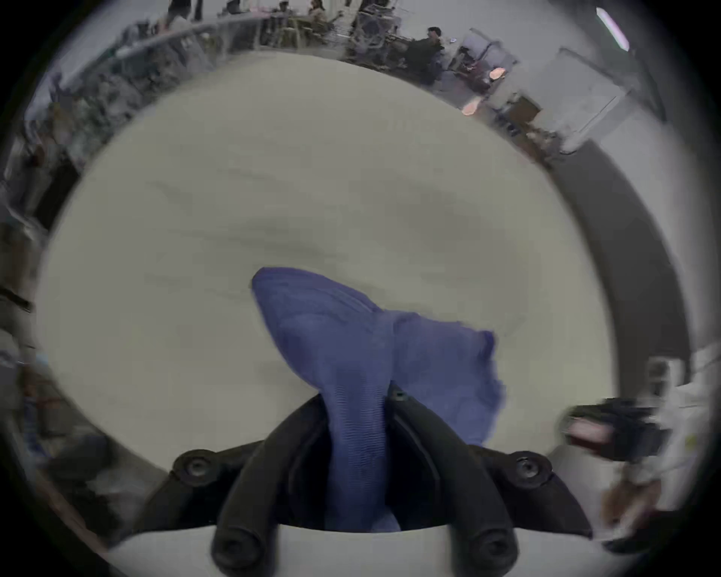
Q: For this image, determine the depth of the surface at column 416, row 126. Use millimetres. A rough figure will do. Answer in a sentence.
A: The camera is 496 mm from the surface at column 416, row 126.
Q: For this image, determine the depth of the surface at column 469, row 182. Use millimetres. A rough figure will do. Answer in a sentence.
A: The camera is 451 mm from the surface at column 469, row 182.
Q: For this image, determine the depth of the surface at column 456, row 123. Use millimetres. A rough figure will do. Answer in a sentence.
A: The camera is 651 mm from the surface at column 456, row 123.
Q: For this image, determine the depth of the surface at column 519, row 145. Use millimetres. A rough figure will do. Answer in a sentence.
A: The camera is 2973 mm from the surface at column 519, row 145.
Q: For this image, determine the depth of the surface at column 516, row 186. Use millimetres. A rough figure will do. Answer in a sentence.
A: The camera is 586 mm from the surface at column 516, row 186.
